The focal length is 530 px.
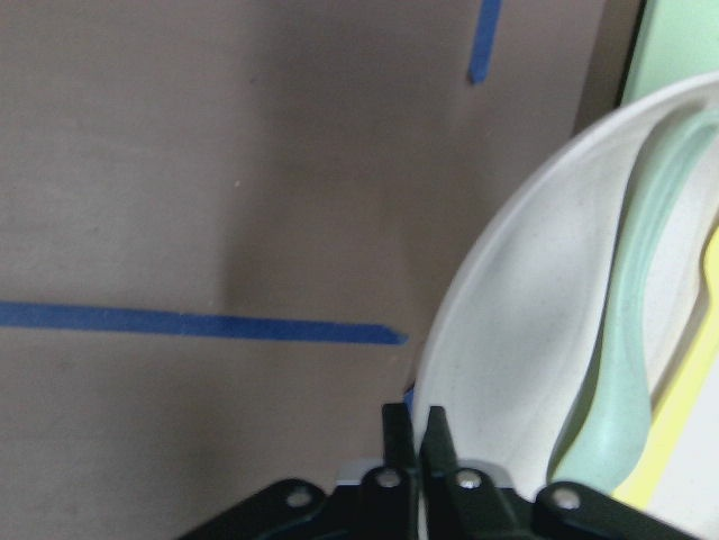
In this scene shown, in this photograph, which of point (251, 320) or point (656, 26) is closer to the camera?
point (251, 320)

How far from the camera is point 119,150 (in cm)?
20.5

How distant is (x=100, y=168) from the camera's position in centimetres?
20.4

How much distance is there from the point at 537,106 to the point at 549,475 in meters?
0.17

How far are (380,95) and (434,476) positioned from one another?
0.17m

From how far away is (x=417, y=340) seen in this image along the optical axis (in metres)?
0.27

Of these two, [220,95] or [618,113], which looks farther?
[220,95]

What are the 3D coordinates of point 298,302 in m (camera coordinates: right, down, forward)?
(-0.033, 0.015, 0.244)

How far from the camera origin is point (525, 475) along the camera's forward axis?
0.20 m

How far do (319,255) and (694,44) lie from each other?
0.23 metres

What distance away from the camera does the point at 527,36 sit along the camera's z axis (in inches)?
9.92

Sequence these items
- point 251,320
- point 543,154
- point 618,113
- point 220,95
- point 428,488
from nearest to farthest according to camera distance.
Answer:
point 428,488 < point 618,113 < point 220,95 < point 251,320 < point 543,154

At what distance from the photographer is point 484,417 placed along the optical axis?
0.613 feet

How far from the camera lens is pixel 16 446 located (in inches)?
8.60

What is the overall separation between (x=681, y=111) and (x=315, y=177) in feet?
0.46

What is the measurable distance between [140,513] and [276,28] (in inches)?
8.82

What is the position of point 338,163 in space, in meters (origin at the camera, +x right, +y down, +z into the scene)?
(-0.014, -0.047, 0.234)

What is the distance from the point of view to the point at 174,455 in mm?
242

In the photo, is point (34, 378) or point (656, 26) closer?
point (34, 378)

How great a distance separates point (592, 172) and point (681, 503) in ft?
0.52

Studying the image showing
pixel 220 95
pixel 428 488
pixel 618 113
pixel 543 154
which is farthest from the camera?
pixel 543 154

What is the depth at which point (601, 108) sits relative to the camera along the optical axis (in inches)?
10.78

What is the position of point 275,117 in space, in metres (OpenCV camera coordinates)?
(-0.039, -0.064, 0.221)
